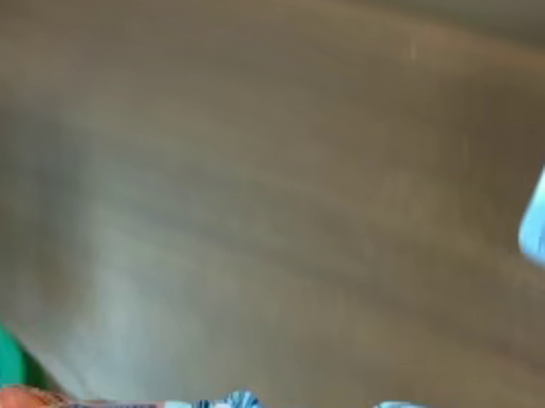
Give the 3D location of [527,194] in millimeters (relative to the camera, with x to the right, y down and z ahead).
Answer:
(152, -5, 410)

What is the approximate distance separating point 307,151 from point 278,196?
0.040 m

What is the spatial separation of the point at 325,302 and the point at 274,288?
3.1 centimetres

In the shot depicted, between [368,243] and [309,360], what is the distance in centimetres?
8.2

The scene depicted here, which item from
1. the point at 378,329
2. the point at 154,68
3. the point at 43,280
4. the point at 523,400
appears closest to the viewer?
the point at 523,400

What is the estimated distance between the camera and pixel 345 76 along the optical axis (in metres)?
0.481

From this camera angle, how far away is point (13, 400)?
0.078m

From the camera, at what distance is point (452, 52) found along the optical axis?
0.487 meters

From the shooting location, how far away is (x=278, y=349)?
359 mm

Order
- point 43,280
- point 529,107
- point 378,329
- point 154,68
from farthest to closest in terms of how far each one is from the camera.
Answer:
point 154,68, point 529,107, point 43,280, point 378,329

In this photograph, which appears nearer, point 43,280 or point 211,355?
point 211,355

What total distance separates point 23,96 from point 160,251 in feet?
0.610

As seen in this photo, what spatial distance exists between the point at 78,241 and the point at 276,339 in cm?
14.3

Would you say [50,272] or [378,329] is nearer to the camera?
[378,329]

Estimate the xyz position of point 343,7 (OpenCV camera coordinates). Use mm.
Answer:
(53, -149, 525)

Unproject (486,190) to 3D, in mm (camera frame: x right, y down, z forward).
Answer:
(129, -7, 414)

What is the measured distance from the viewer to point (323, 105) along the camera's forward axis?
1.531 ft

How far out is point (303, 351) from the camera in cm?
35.8

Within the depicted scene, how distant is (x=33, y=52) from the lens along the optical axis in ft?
1.720

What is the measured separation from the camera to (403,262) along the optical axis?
387 millimetres

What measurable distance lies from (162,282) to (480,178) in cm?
20.5

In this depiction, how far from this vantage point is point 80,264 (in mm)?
402

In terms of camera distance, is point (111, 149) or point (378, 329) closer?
point (378, 329)
